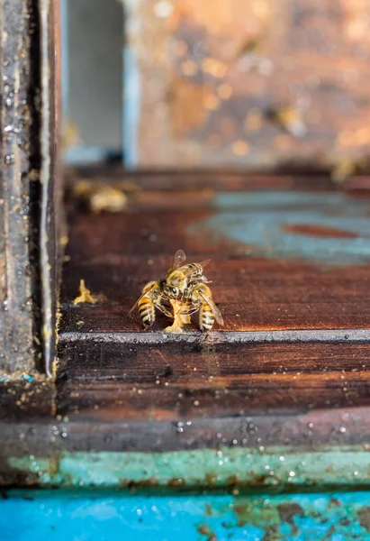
object width the cluster of bees	2.0 centimetres
